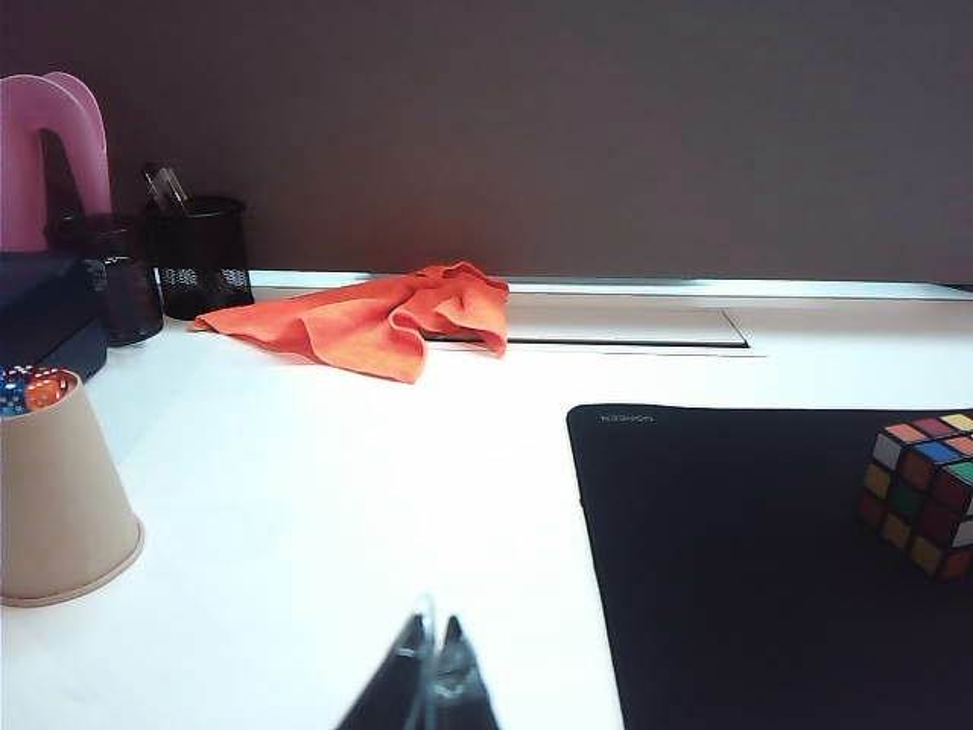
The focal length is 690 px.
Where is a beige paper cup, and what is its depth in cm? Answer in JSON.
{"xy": [69, 523], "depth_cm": 32.6}
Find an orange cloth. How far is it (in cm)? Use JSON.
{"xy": [362, 327], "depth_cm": 60.2}
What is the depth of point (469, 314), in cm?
61.3
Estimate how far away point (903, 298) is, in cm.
72.5
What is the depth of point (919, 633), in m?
0.31
